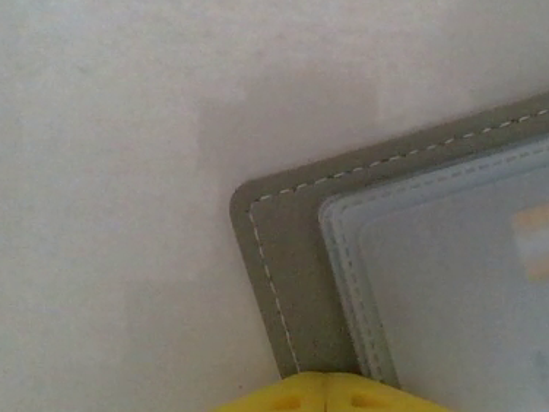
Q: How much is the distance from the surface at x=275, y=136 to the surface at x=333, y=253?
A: 0.020 meters
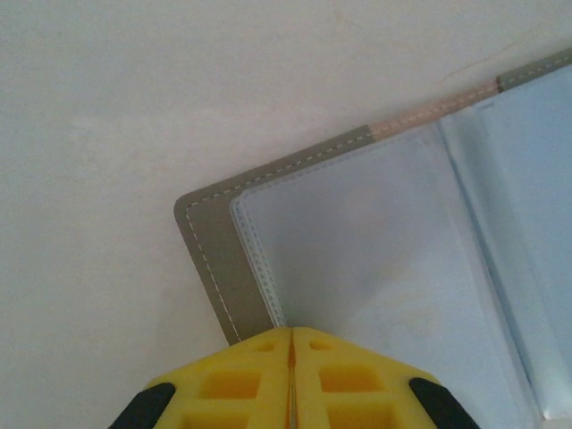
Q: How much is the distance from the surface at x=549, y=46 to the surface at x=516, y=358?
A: 0.097 meters
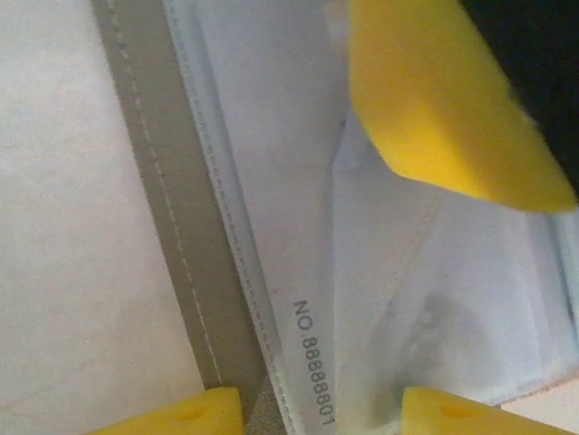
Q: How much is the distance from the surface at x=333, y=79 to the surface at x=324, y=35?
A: 0.009 meters
